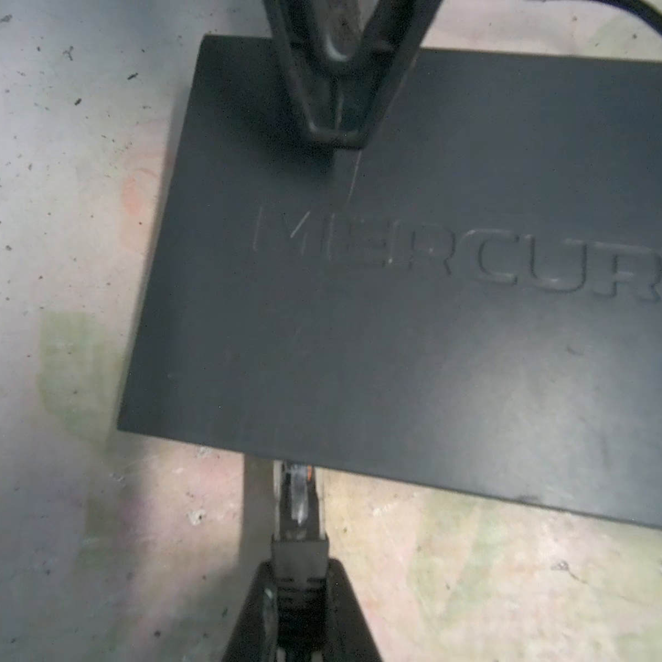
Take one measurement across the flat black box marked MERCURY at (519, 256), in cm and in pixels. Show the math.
True size ~ 11.6 cm
Edge pixels: (478, 493), (554, 57)
Apparent size = sqrt((554 - 478)**2 + (493 - 57)**2) = 443 px
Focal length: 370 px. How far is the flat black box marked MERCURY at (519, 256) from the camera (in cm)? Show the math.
Distance = focal length * true size / apparent size = 370 * 11.6 / 443 = 9.7 cm
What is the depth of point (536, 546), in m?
0.098
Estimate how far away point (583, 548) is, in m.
0.098
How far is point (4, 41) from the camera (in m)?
0.142
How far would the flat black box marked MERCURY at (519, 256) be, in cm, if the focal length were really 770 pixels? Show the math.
Distance = focal length * true size / apparent size = 770 * 11.6 / 443 = 20.2 cm
